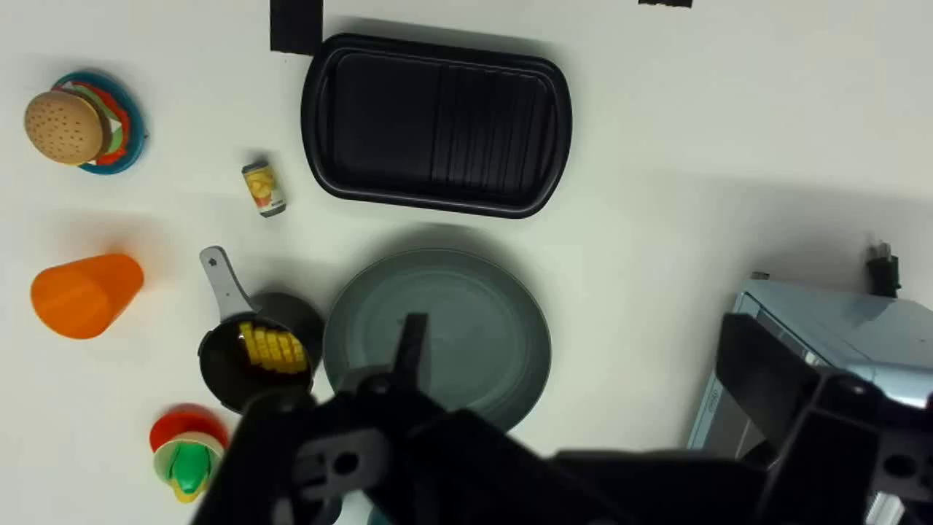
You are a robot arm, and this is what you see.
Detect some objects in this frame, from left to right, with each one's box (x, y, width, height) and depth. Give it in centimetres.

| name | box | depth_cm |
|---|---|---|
| toy hamburger | [24, 71, 122, 103] | 48.4 |
| orange cup | [31, 254, 113, 85] | 57.0 |
| blue saucer | [54, 71, 92, 104] | 53.5 |
| red bowl | [149, 403, 80, 49] | 65.2 |
| green toy | [167, 443, 45, 60] | 62.1 |
| black frying pan | [198, 246, 126, 167] | 54.5 |
| yellow toy food | [238, 322, 70, 52] | 54.7 |
| small yellow can | [242, 160, 44, 57] | 53.6 |
| black tray | [301, 34, 270, 184] | 52.8 |
| gray plate | [324, 249, 227, 181] | 61.0 |
| light blue toaster oven | [688, 280, 245, 244] | 45.1 |

